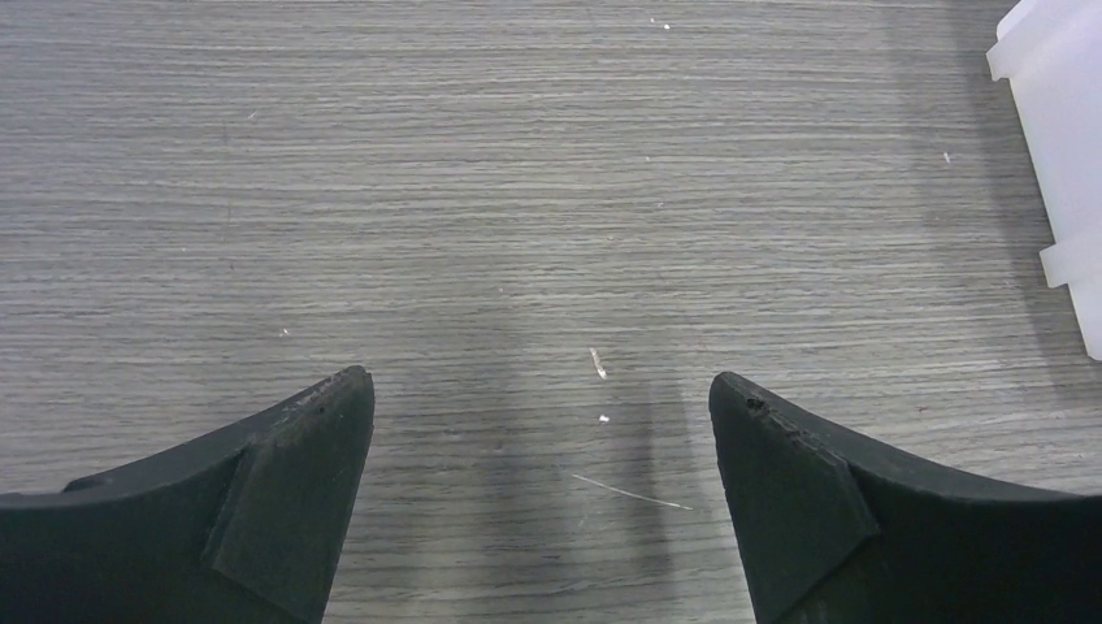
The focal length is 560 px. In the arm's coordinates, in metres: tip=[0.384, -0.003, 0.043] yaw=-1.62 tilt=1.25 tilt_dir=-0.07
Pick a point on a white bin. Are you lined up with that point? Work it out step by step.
White bin: pixel (1046, 52)
Going straight down, the gripper lands at: (538, 406)
Gap right in the image ≈ 0.184 m
Gap up in the image ≈ 0.125 m
Image right, in the arm's axes = (cos(yaw), sin(yaw)) = (cos(-1.62), sin(-1.62)) = (-0.049, -0.999)
Image up, in the arm's axes = (-sin(yaw), cos(yaw)) = (0.999, -0.049)
Move = gap right * image right + gap up * image up = 0.184 * (-0.049, -0.999) + 0.125 * (0.999, -0.049) = (0.116, -0.190) m
New position = tip + move = (0.384, -0.003) + (0.116, -0.190) = (0.500, -0.193) m
Length of the move = sqrt(0.116^2 + (-0.190)^2) = 0.223 m
Lined up (within 0.02 m)? 0.223 >= 0.02, so no
